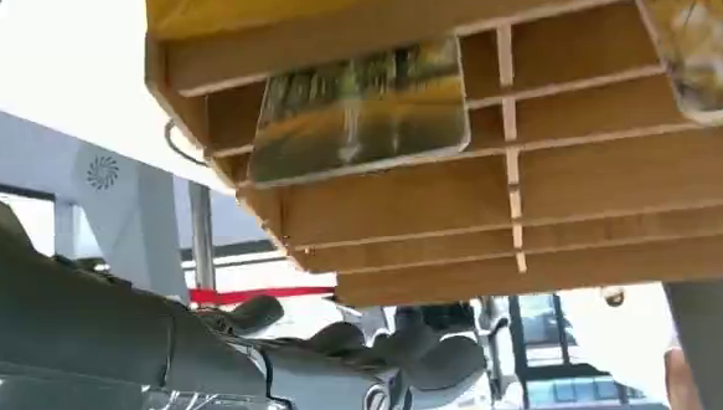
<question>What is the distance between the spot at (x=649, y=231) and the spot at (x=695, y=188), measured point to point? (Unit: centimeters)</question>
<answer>2.6 centimeters</answer>
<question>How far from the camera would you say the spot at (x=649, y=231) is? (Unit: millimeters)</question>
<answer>221 millimeters</answer>
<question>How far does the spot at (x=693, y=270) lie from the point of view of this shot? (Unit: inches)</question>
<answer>9.4 inches</answer>
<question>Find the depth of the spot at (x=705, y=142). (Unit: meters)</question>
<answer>0.206 meters</answer>
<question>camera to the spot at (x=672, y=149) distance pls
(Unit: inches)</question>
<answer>8.1 inches</answer>
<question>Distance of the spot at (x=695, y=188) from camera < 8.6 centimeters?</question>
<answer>no</answer>
